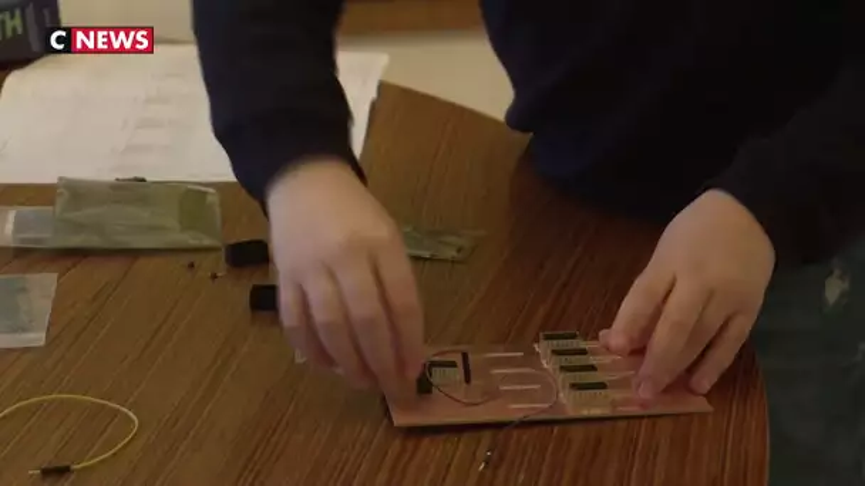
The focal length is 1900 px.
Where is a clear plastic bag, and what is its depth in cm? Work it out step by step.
Location: (135, 215)
Opposite edges: (54, 213), (221, 218)
Apparent span = sqrt((221 - 54)**2 + (218 - 213)**2) = 167 px
Physical span ~ 12.5 cm
Depth = focal length * physical span / apparent span = 1900 * 12.5 / 167 = 142.2 cm
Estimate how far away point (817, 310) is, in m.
1.430
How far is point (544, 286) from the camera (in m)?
1.345
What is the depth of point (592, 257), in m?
1.384
